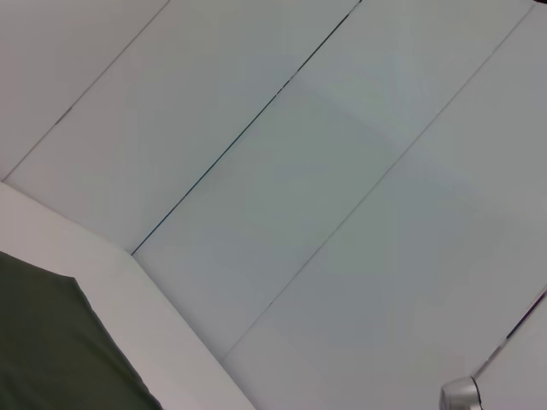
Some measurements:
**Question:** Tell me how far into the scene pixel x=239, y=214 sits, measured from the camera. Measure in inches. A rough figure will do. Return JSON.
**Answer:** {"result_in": 48}

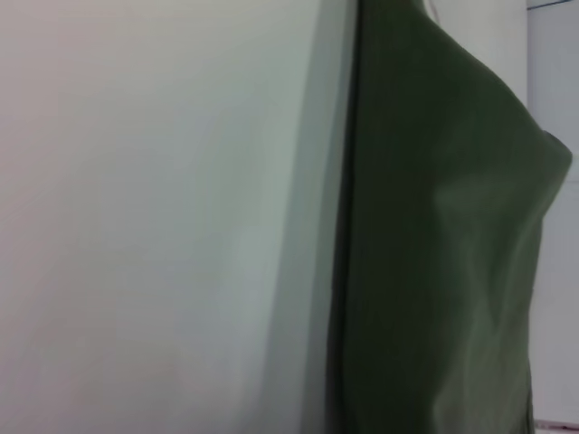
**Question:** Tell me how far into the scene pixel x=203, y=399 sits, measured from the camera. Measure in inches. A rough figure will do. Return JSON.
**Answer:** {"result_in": 6}

